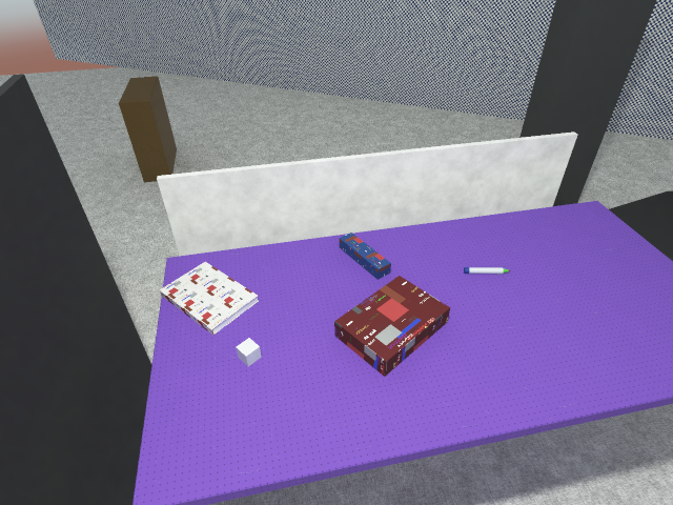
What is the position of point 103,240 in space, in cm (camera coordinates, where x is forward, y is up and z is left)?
(232.4, 6.3, 121.8)

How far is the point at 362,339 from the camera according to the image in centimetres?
93.4

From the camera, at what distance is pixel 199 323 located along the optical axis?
1.033 meters

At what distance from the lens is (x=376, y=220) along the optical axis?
1546mm

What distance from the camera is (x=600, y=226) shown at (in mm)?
1323

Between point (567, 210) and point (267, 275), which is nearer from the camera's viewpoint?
point (267, 275)

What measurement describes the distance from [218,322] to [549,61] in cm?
180.1

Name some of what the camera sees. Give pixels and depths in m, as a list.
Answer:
- box [365,256]: 1.170 m
- book [209,297]: 1.080 m
- block [248,351]: 0.930 m

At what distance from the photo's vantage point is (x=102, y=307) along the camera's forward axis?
3.736 ft

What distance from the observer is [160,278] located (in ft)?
6.857

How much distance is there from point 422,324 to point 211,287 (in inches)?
20.50

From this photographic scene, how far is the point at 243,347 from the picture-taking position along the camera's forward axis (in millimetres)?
939

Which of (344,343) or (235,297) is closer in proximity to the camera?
(344,343)

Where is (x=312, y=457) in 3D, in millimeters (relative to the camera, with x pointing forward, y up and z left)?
(791, -364, 42)

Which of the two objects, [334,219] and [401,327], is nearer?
[401,327]

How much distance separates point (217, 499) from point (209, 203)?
2.827ft

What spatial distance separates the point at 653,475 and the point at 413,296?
1.041 m

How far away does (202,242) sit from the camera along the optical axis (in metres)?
1.454
